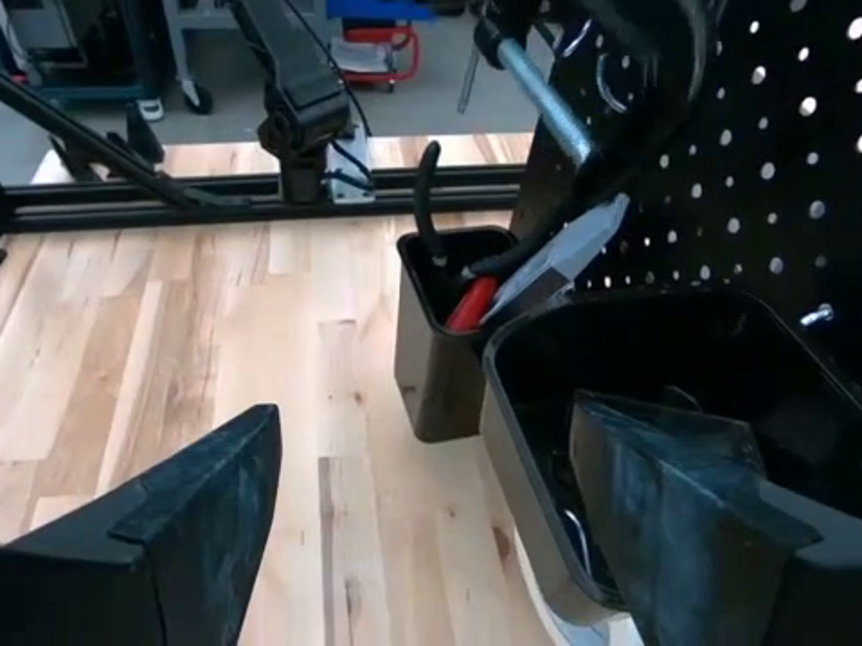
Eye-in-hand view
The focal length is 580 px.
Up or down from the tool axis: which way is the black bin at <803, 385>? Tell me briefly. Shift down.
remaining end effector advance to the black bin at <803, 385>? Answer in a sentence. Along the tool axis, the black bin at <803, 385> sits beyond the tool tip by 8.3 cm.
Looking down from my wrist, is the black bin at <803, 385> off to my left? No
